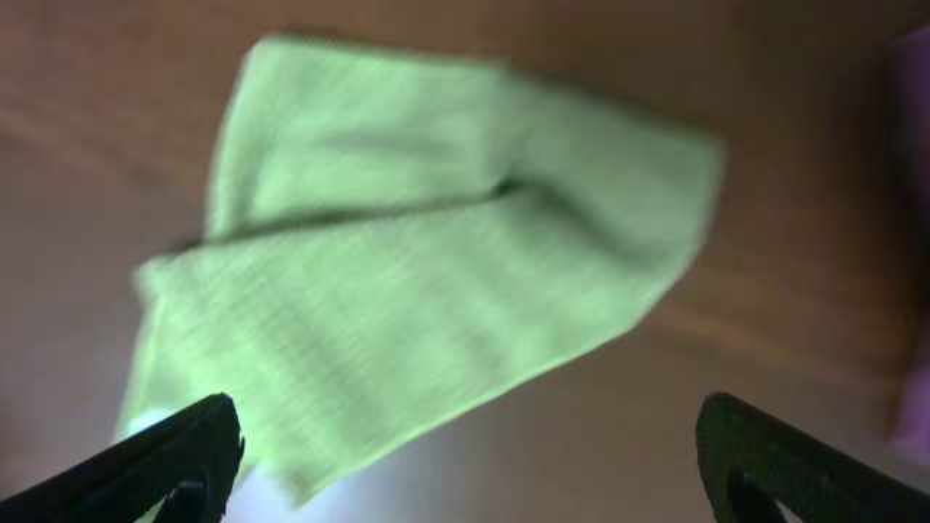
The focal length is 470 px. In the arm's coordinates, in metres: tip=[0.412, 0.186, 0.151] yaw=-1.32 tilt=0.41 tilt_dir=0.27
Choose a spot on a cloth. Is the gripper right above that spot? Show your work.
Cloth: pixel (459, 209)
Going straight down, the gripper lands at: (464, 319)
Error right in the image ≈ -0.003 m
Error up in the image ≈ 0.060 m
Image right, in the arm's axes = (cos(yaw), sin(yaw)) = (cos(-1.32), sin(-1.32)) = (0.248, -0.969)
Image up, in the arm's axes = (-sin(yaw), cos(yaw)) = (0.969, 0.248)
Move = error right × image right + error up × image up = -0.003 × (0.248, -0.969) + 0.060 × (0.969, 0.248) = (0.057, 0.018) m
New position = tip + move = (0.412, 0.186) + (0.057, 0.018) = (0.469, 0.204) m
Length of the move = √(0.057² + 0.018²) = 0.060 m
Lined up (within 0.02 m)? 0.060 ≥ 0.02, so no
